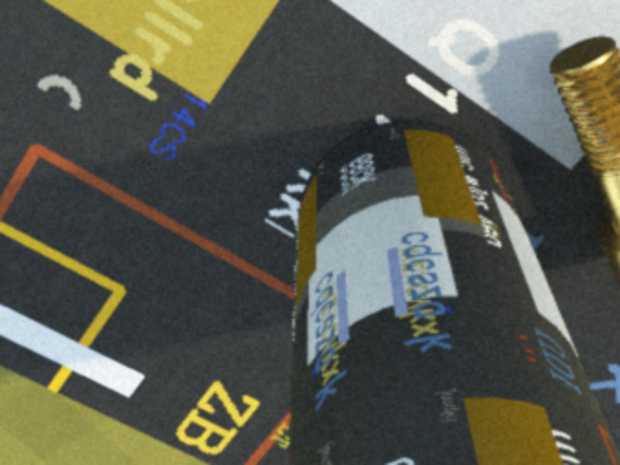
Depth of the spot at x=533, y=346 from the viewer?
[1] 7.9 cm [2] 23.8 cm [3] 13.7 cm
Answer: [3]
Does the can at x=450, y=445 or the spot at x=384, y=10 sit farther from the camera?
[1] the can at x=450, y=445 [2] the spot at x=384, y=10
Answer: [2]
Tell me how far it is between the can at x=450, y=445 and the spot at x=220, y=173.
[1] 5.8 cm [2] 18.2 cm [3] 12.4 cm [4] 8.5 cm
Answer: [3]
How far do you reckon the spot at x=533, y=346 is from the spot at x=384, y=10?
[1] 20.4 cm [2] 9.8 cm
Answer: [2]
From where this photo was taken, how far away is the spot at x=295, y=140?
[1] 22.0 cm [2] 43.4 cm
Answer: [1]
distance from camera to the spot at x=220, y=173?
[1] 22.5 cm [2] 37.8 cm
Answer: [1]
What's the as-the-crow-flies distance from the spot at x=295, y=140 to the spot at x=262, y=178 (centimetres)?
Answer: 1.3 cm
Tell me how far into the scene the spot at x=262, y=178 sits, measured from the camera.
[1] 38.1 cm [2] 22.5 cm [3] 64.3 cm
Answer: [2]
